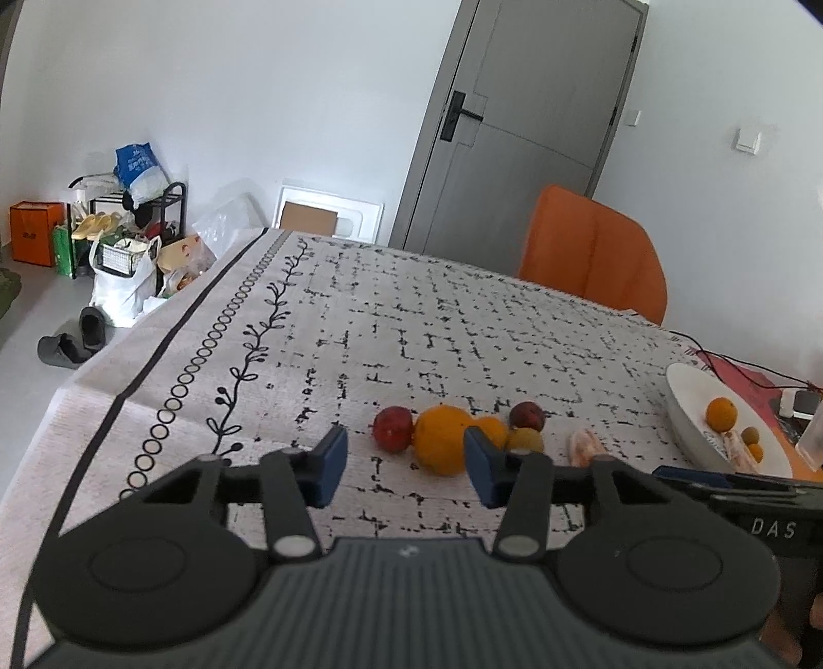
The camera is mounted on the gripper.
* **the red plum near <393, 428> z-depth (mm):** 203
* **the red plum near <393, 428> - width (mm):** 22
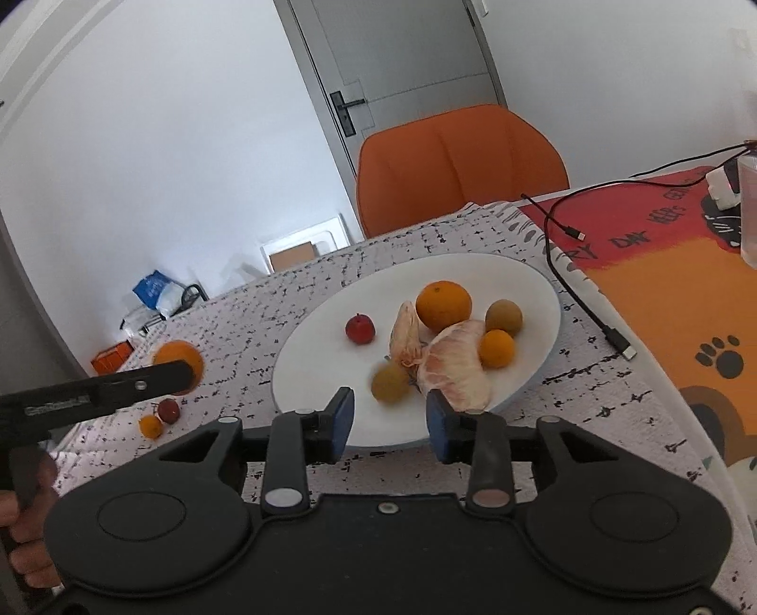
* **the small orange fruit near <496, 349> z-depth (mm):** 215
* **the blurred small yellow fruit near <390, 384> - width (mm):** 26
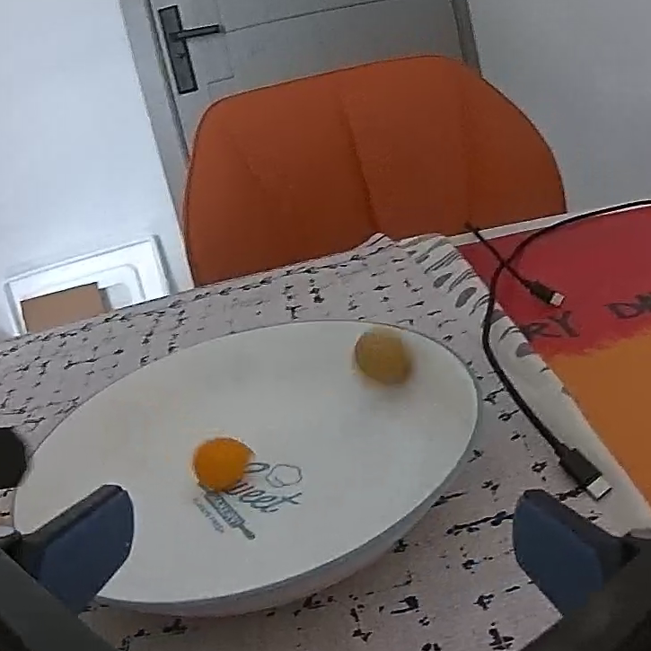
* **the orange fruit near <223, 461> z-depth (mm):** 301
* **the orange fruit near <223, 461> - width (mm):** 26
